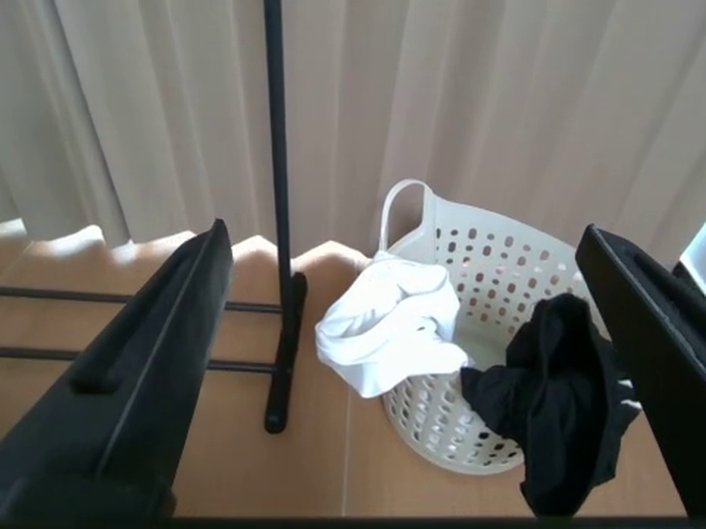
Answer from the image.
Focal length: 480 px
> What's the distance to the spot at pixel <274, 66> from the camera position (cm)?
about 64.7 cm
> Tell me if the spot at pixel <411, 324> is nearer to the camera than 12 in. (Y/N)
N
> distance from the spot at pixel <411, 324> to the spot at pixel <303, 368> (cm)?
about 42.0 cm
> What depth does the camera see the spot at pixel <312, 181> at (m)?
about 1.120 m
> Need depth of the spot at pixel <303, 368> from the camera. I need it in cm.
about 101.1 cm
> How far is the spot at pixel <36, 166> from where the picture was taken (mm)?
about 1095 mm
